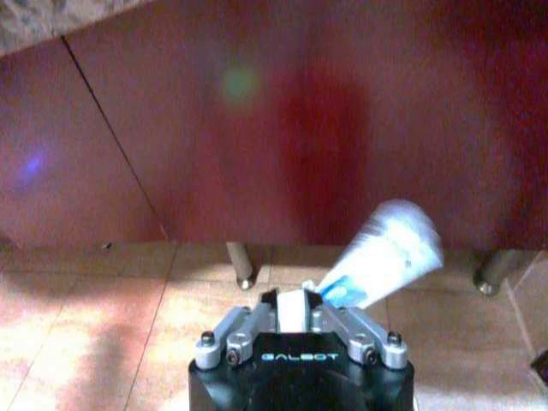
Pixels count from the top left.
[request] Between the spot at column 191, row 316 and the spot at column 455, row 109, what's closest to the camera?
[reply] In the depth comparison of the spot at column 191, row 316 and the spot at column 455, row 109, the closer one is the spot at column 455, row 109.
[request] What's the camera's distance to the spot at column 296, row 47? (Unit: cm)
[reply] Seen from the camera, the spot at column 296, row 47 lies at a depth of 33.6 cm.
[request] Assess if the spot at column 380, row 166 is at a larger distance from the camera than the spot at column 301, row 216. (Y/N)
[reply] N
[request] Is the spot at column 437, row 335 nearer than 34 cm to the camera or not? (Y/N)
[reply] N
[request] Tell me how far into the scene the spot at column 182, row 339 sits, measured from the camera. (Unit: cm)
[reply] The spot at column 182, row 339 appears at a camera distance of 68.6 cm.
